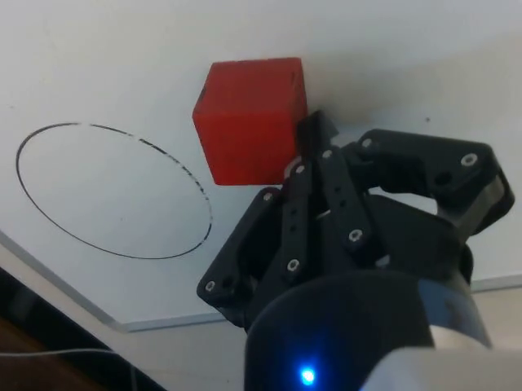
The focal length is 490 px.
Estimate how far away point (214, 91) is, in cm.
26.6
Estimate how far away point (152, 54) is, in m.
0.28
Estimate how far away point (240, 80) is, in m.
0.27
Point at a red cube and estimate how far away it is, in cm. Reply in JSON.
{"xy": [250, 106], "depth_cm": 24.7}
